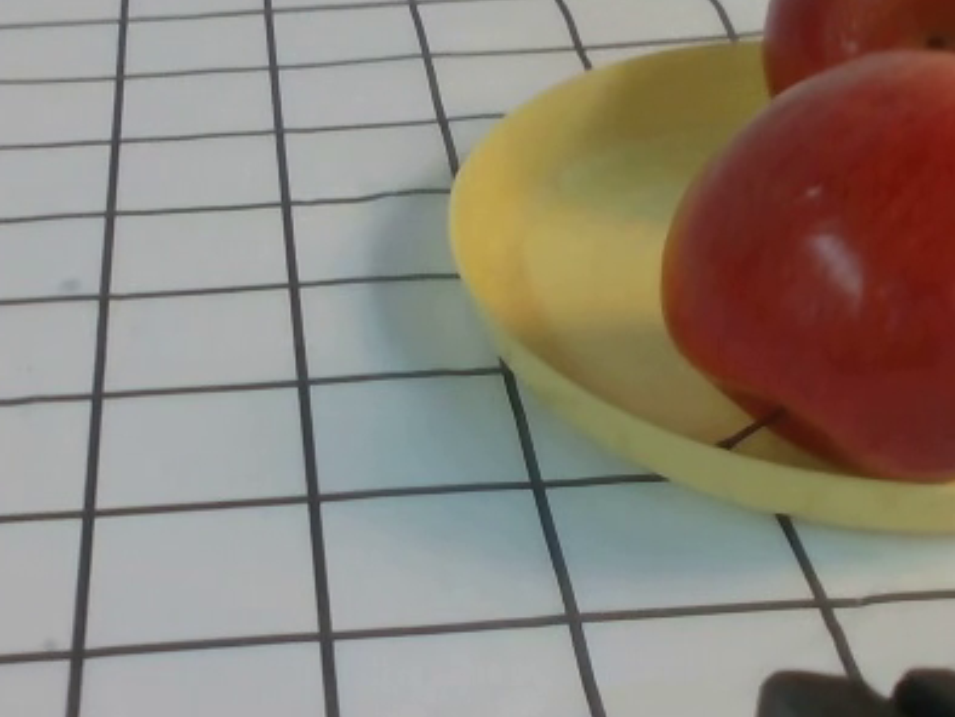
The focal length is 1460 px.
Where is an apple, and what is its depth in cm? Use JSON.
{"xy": [878, 257], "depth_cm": 24.8}
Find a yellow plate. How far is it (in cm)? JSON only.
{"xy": [565, 197], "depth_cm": 37.5}
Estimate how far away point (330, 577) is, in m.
0.286
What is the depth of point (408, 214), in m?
0.379
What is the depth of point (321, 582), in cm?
28.5
